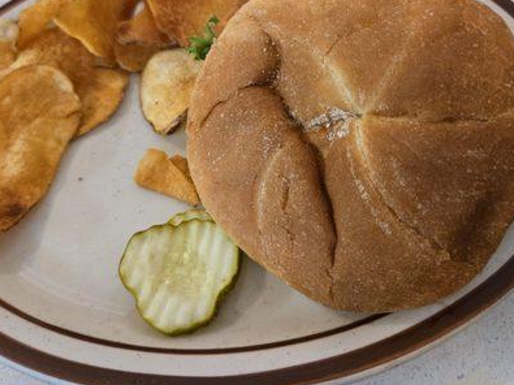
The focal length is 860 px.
The real-world width of the pickle slice near column 180, row 273 is close to 42 mm.
distance from the pickle slice near column 180, row 273 to the green parsley garnish near column 203, row 40 is roughly 99 mm
The camera is separated from the green parsley garnish by 358 mm.
Along the camera's viewing axis, the pickle slice near column 180, row 273 is 316 mm out.
